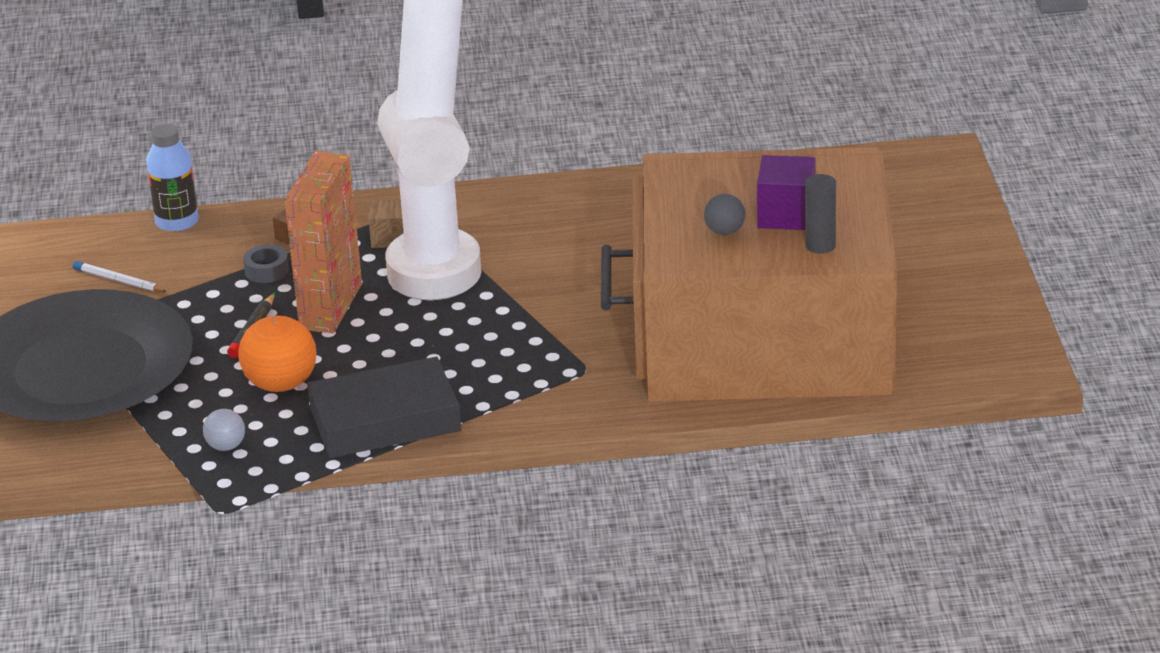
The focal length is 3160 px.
Prompt: Quick one: depth of the box at [384, 407] (meters)? Digits only.
Response: 3.23

Prompt: The marker at [253, 319] — depth (meters)? Digits only.
Response: 3.40

Prompt: Depth comparison between the bottle at [171, 181] and the point at [134, 113]: which is farther?
Response: point at [134, 113]

Prompt: how about the block at [783, 191], is it farther than 8 meters from the camera
Response: no

Prompt: Can you tell how far the point at [732, 480] is from the camera (meters)? Digits only.
Response: 4.35

Prompt: What's the camera's distance to the point at [852, 282] (meters)? Digits only.
Response: 3.19

Prompt: Quick one: depth of the point at [724, 227] (meters)? Digits only.
Response: 3.23

